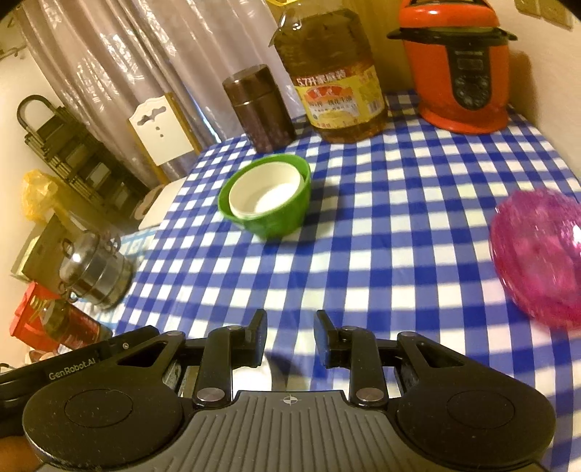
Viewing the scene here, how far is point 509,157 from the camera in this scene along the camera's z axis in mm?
333

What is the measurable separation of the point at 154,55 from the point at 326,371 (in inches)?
69.24

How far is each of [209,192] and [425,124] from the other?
1.617 ft

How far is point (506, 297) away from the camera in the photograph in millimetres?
229

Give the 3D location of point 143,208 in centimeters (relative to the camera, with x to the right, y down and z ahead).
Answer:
(-117.3, -34.7, 195.0)

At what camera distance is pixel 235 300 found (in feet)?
1.241

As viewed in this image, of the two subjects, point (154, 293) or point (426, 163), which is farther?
point (154, 293)

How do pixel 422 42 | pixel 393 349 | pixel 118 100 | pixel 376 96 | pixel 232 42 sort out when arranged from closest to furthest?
pixel 393 349 → pixel 422 42 → pixel 376 96 → pixel 232 42 → pixel 118 100

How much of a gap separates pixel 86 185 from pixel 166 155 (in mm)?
906

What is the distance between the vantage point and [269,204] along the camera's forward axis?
0.448 m

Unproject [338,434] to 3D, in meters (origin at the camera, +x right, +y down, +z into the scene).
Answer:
(0.010, 0.037, 0.045)

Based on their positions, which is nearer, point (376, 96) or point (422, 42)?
point (422, 42)

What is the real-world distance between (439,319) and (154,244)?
1.807ft

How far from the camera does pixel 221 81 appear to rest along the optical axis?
135.6 cm

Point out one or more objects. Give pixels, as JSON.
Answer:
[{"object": "pink translucent bowl", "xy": [537, 251]}]

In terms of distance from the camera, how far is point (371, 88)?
0.421 meters

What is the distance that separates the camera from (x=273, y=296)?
360 mm

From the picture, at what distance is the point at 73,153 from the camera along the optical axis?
5.157ft
